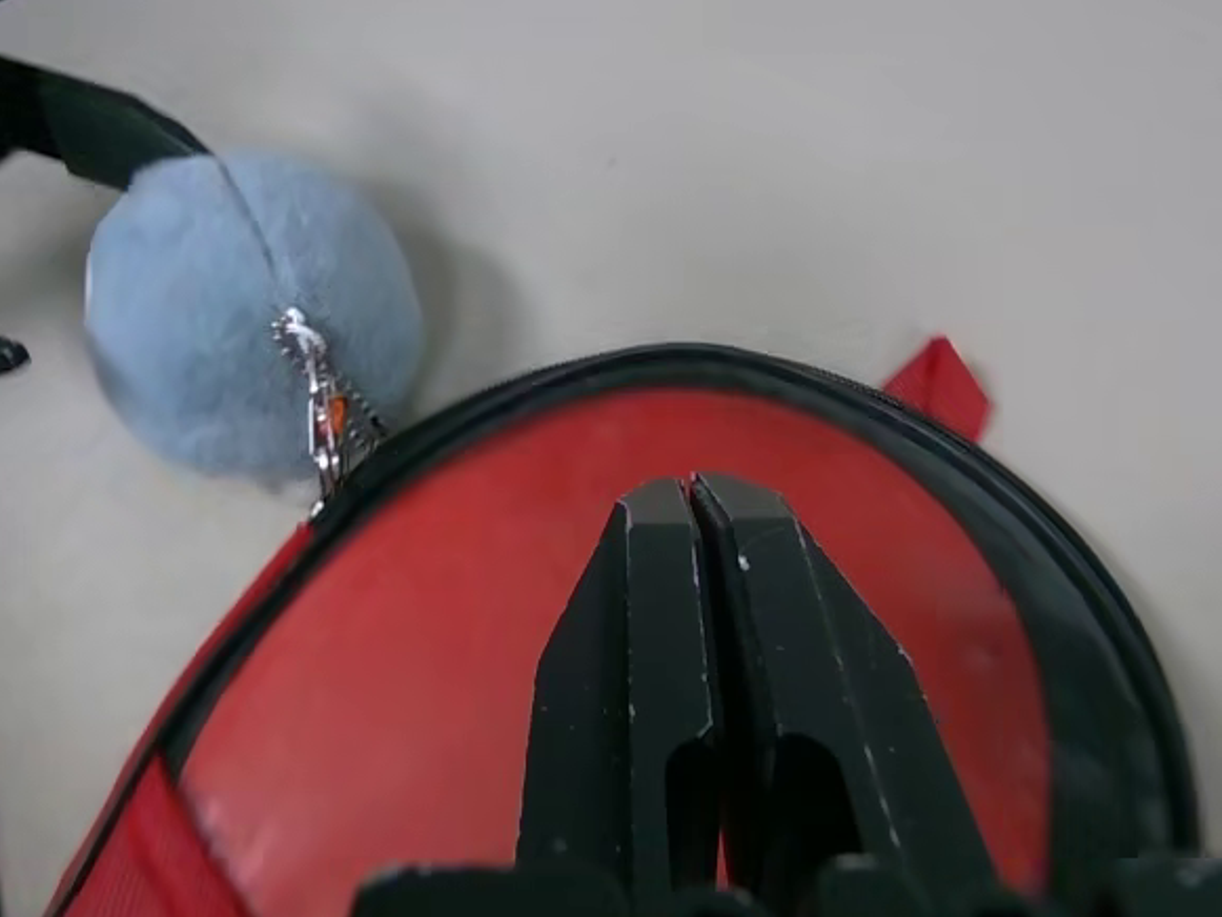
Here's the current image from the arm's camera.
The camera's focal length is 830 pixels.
Please state where the small grey-blue plush toy is relative to the camera as three numbers (x, y, z) in mm, using axes x right, y down, z forward.
(-83, -39, 184)

